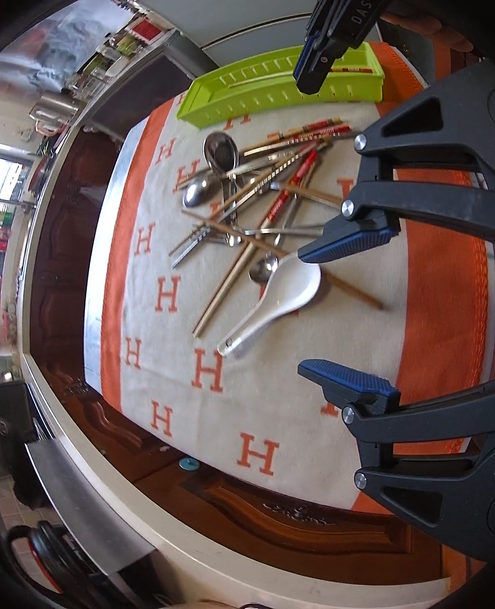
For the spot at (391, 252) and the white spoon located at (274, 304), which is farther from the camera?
white spoon located at (274, 304)
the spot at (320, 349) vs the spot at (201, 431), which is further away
spot at (201, 431)
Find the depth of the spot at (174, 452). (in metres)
0.383
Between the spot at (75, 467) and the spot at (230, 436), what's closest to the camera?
spot at (230, 436)
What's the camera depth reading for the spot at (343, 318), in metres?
0.185
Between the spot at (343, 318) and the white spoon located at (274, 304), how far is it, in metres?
0.064
